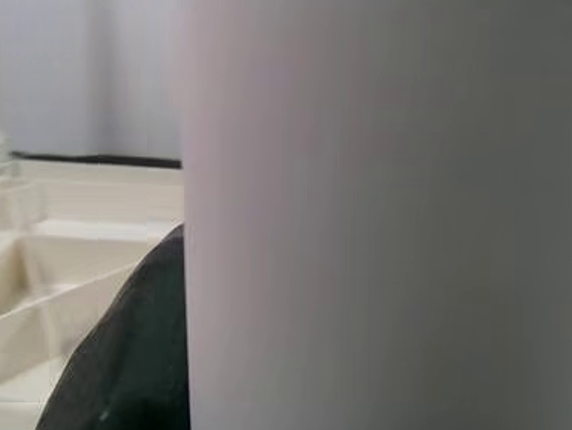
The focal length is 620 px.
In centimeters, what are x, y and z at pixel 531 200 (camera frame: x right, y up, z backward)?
(2.0, 0.1, -4.9)

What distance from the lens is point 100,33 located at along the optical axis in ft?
2.14

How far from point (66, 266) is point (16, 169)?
0.18 metres

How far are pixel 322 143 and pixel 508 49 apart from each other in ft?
0.05

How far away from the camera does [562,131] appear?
0.05 meters

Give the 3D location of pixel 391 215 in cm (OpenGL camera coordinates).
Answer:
(0.9, 0.0, -5.0)

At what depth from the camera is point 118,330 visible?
6.7 cm

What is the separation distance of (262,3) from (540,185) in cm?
2.6

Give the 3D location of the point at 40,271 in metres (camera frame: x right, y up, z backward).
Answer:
(-0.158, -0.036, -0.406)

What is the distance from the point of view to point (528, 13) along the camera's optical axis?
4.3 cm

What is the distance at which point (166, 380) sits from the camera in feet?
0.20

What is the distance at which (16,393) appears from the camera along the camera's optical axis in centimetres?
29.7

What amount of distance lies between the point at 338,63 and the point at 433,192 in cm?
1.3

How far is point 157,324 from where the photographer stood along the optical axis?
6.7cm

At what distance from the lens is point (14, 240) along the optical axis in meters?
0.42

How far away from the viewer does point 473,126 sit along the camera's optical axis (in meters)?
0.05

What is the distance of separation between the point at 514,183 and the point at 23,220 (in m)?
0.50
